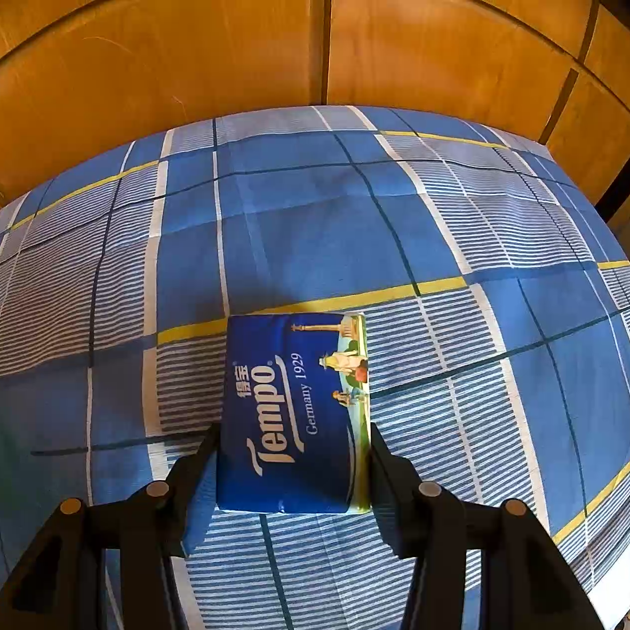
Width-wise, the blue tissue pack comes in at 0.050 meters.
The estimated depth of the blue tissue pack from the camera is 0.095 meters.
